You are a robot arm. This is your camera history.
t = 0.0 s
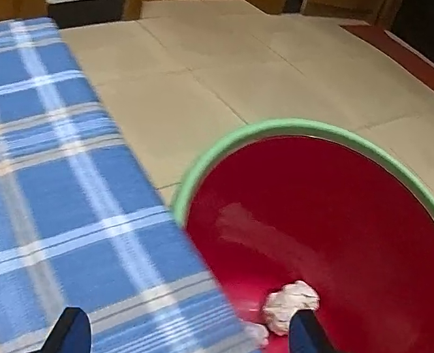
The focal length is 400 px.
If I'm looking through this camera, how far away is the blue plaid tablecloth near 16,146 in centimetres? Depth: 23.3 centimeters.
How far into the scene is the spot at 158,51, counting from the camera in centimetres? I'd estimate 153.5 centimeters.
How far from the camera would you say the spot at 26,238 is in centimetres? The camera is 18.9 centimeters from the spot at 26,238.
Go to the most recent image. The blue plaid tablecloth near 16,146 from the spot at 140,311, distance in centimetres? About 13.6 centimeters.
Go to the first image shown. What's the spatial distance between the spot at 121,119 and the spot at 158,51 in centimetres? 48.9 centimeters or so.
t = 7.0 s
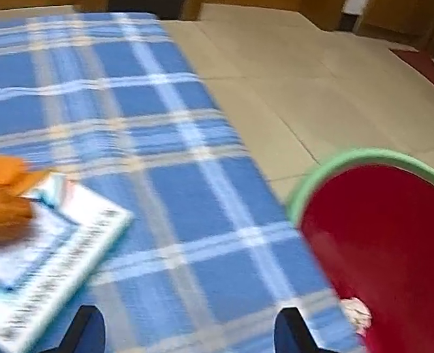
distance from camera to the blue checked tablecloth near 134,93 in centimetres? It's roughly 28.3 centimeters from the lens.
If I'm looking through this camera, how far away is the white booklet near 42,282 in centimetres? The camera is 15.0 centimeters from the white booklet near 42,282.
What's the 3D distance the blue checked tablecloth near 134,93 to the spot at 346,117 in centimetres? ~135.2 centimeters
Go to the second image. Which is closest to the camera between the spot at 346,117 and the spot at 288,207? The spot at 288,207 is the nearer one.
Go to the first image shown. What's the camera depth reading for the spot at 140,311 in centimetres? That's 17.7 centimeters.
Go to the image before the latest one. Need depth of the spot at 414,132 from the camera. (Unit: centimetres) Close to 158.5 centimeters.
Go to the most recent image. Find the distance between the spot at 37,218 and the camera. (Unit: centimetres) Estimated at 17.1 centimeters.
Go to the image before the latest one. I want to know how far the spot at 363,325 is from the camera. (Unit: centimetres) 39.7 centimeters.
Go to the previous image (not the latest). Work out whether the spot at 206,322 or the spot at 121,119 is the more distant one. Farther: the spot at 121,119
